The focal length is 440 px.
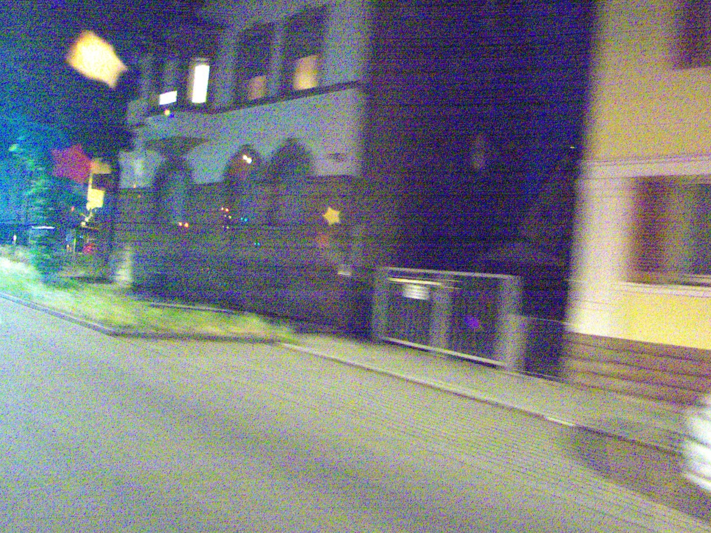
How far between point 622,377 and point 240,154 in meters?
9.85

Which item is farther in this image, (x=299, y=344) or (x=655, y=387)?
(x=299, y=344)

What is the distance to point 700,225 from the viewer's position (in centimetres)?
633

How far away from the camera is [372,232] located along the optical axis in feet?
34.6

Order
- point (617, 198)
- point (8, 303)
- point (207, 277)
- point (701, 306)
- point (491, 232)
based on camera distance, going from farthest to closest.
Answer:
point (491, 232) → point (207, 277) → point (8, 303) → point (617, 198) → point (701, 306)

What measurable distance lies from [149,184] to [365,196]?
7.56 m

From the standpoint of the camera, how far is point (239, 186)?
11858 millimetres

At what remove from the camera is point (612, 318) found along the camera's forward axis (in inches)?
256

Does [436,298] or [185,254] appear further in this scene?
[185,254]

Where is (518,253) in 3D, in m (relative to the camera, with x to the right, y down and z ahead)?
(4.85, -0.37, 12.74)

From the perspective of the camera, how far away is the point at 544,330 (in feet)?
30.5

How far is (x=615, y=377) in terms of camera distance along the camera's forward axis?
6.46m

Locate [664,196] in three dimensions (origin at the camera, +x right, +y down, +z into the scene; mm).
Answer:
(4563, -1001, 6235)

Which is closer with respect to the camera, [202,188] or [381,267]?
[381,267]

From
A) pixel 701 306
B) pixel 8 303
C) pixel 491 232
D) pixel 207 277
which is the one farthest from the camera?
pixel 491 232

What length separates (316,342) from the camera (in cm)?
838

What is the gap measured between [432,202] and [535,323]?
5.61 m

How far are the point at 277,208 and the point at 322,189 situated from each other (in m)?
1.55

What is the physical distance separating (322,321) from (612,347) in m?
5.65

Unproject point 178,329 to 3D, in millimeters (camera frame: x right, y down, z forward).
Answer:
(-3081, 1065, 7848)

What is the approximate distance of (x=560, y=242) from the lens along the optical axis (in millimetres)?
29858

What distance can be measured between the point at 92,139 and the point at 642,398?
1144 cm

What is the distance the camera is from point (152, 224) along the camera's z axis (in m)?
13.7
